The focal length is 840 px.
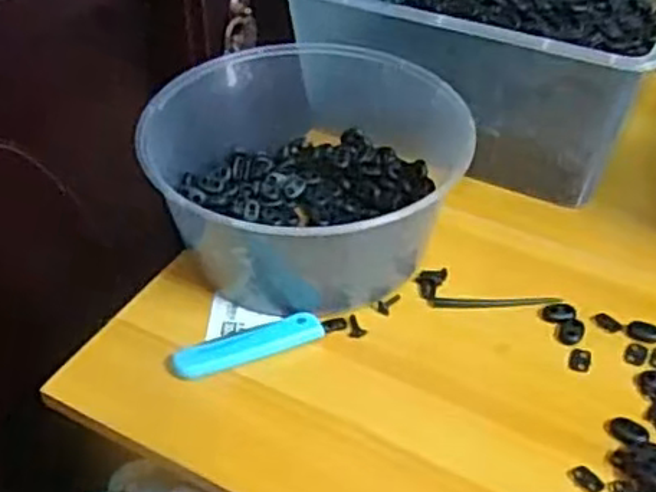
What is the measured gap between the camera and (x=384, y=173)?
25.85 inches

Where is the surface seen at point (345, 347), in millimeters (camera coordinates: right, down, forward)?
(12, 68, 563)

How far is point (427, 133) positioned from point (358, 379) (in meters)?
0.210

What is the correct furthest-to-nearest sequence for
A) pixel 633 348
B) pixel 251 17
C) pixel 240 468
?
1. pixel 251 17
2. pixel 633 348
3. pixel 240 468

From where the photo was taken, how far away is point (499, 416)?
1.723 ft

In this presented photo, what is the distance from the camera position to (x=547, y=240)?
0.688 m

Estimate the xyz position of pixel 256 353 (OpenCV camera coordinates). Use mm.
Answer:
(-47, 71, 555)

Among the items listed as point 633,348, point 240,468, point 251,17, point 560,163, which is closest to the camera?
point 240,468

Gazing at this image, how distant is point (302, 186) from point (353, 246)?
117 mm

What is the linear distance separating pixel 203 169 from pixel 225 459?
0.240 meters

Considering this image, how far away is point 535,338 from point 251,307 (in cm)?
19.4

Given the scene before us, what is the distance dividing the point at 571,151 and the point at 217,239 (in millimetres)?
287

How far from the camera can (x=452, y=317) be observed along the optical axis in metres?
0.582

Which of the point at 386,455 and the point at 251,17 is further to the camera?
the point at 251,17

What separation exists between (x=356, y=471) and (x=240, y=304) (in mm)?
150

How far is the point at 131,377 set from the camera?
53.3 centimetres

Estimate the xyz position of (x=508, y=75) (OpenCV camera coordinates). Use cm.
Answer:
(14.3, -13.5, 67.5)

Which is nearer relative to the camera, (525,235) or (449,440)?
(449,440)

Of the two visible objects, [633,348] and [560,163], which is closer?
[633,348]

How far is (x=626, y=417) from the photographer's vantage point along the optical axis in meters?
0.516

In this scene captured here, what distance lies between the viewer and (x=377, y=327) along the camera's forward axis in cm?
57.5

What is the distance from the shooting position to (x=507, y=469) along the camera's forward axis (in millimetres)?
498

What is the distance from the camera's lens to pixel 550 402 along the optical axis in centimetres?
53.1
